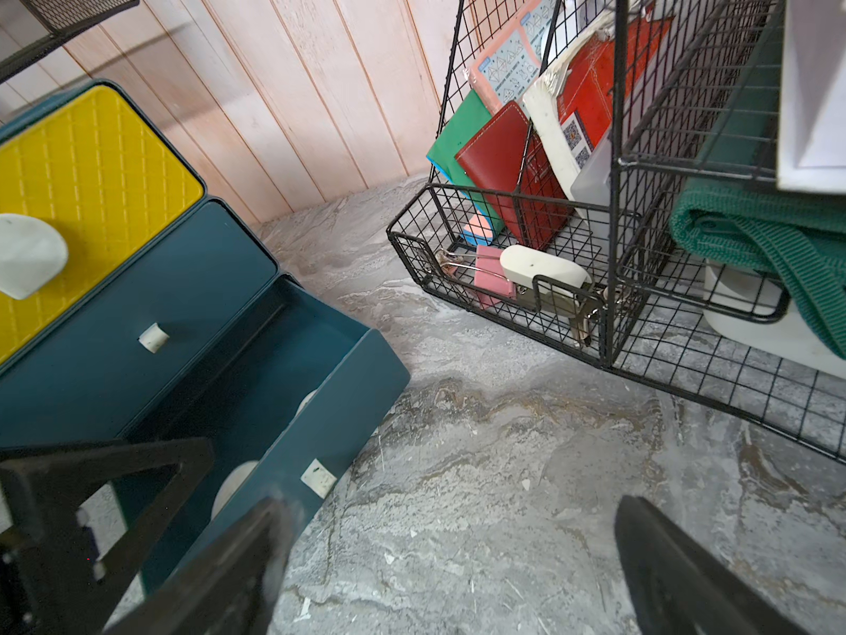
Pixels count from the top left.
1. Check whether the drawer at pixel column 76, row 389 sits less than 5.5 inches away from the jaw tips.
No
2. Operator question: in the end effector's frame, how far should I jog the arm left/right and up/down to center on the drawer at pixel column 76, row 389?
9.5 inches left / 2.1 inches down
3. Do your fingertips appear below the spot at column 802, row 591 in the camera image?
No
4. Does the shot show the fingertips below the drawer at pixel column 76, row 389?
Yes
